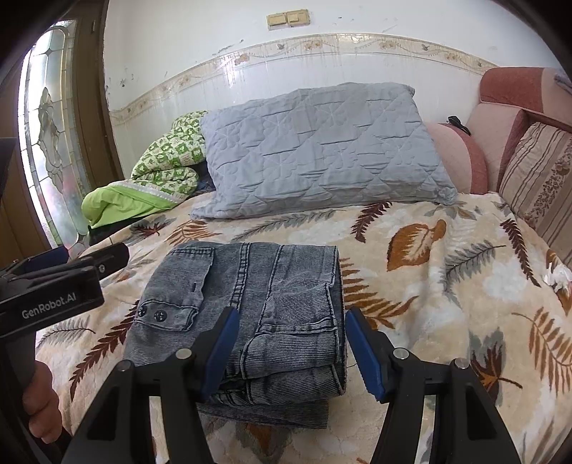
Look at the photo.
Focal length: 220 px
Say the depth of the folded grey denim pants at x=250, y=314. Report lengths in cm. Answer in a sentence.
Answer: The folded grey denim pants at x=250, y=314 sit about 20.5 centimeters away.
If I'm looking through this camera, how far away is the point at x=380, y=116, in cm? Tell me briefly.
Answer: Close to 43.6 centimeters.
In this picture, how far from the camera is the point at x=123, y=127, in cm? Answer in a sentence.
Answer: That's 84.1 centimeters.
